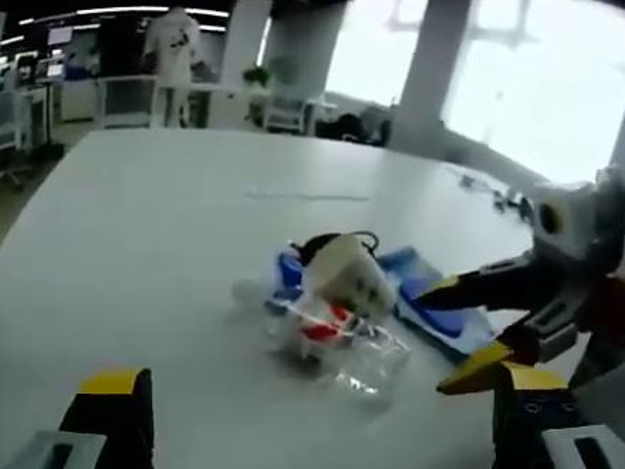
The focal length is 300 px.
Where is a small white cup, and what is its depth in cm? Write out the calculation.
Pixel: (345, 276)
Edges: (341, 303), (367, 250)
Span in the image = √((367 - 341)² + (303 - 250)²) = 59 px
True span ≈ 5.5 cm
Distance from the camera = focal length · true span / span in the image = 300 · 5.5 / 59 = 28.0 cm
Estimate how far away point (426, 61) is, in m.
2.646
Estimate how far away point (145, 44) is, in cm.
181.4
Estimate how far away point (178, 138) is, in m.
0.831
